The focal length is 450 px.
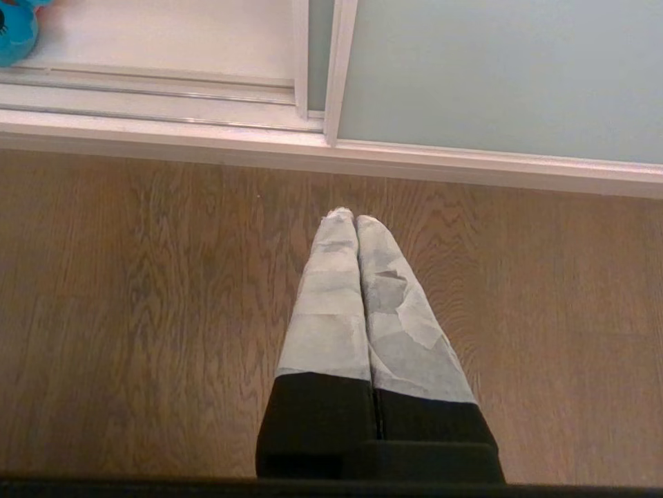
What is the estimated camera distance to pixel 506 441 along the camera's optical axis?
66.6cm

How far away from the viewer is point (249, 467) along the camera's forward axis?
0.609 m

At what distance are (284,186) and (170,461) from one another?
440 mm

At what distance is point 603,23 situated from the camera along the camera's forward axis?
42.3 cm

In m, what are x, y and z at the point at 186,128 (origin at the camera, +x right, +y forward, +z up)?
(-0.218, 0.653, 0.181)

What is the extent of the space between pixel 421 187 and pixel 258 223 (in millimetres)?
285

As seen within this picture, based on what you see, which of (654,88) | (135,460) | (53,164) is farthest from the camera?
(53,164)

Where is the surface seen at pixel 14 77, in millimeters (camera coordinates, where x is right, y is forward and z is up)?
(-480, 637, 260)

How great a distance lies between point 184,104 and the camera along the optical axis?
0.657 meters

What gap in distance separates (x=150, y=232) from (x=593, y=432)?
0.748 metres

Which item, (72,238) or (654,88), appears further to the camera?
(72,238)

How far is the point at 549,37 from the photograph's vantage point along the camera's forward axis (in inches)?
17.34

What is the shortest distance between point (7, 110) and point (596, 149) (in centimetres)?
86.7

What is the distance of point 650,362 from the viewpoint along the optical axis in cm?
72.3

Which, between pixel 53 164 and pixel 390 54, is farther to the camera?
pixel 53 164

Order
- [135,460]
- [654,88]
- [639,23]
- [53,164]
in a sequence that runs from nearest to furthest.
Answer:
[639,23] < [654,88] < [135,460] < [53,164]

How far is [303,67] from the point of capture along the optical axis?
1.794 feet

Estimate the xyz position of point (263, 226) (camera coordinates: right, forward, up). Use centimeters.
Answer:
(-10.9, 69.7, 3.5)

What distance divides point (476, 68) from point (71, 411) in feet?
2.255

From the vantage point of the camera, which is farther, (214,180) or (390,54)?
(214,180)

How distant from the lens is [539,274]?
0.750m

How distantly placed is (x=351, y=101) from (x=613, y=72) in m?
0.290

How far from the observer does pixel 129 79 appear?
25.73 inches
